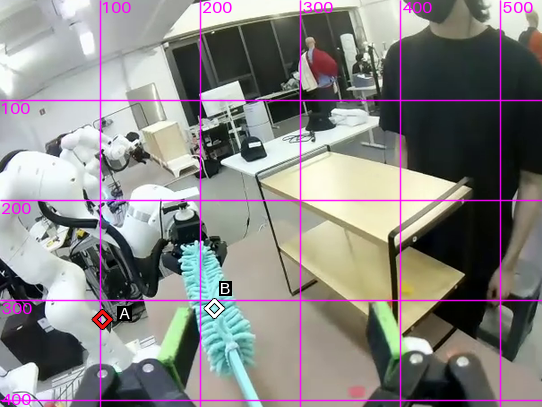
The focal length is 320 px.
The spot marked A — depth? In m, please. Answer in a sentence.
The spot marked A is at a depth of 0.80 m.
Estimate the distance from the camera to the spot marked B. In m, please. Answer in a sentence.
Relative to the camera, the spot marked B sits at a depth of 0.42 m.
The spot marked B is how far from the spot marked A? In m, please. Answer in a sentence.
The spot marked A and the spot marked B sit about 0.59 m from each other.
